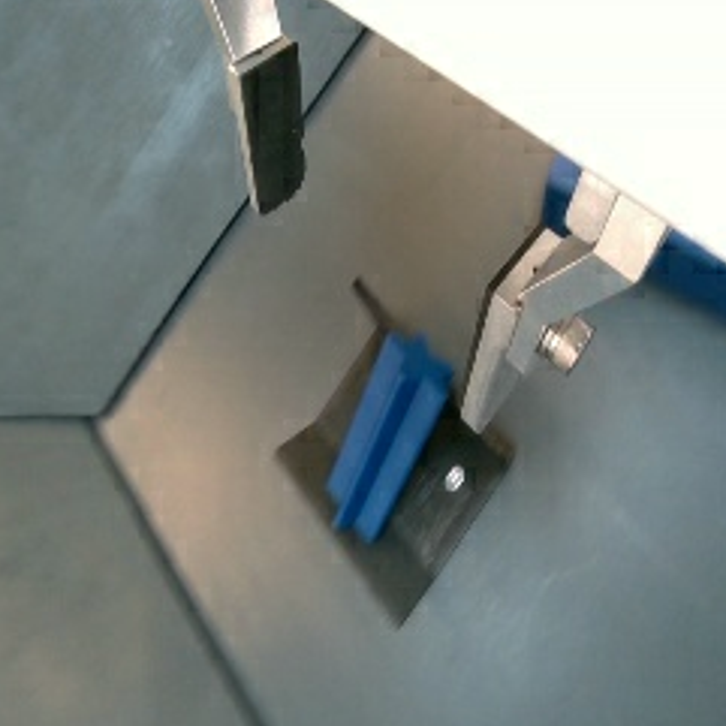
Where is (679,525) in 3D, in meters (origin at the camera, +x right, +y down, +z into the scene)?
(0.191, 0.074, 0.288)

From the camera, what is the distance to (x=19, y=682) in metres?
0.296

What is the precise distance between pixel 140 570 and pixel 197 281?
18.6 cm

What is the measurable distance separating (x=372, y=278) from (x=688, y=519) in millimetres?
238

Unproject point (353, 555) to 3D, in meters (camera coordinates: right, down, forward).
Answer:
(-0.006, 0.092, 0.298)

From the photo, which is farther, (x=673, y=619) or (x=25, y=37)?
(x=25, y=37)

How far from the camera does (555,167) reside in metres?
0.295

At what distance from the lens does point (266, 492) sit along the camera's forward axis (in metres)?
0.360

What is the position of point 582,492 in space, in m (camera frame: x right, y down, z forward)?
(0.141, 0.063, 0.304)

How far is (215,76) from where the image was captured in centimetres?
37.6

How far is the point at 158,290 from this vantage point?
398 millimetres

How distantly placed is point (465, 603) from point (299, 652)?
121mm

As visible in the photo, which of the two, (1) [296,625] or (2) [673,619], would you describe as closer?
(2) [673,619]

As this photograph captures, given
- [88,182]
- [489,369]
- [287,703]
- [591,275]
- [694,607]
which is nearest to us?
[591,275]

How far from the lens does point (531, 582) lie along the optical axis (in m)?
0.303

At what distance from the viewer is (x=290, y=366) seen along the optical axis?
14.69 inches

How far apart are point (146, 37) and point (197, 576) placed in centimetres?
31.7

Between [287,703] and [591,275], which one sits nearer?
[591,275]

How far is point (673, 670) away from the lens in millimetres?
276

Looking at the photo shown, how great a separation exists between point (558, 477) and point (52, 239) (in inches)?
15.87

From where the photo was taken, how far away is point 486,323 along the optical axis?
0.113m

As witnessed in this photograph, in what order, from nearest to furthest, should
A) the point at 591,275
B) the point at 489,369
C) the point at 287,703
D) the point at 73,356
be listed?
the point at 591,275 < the point at 489,369 < the point at 287,703 < the point at 73,356

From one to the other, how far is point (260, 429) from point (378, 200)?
0.166 meters
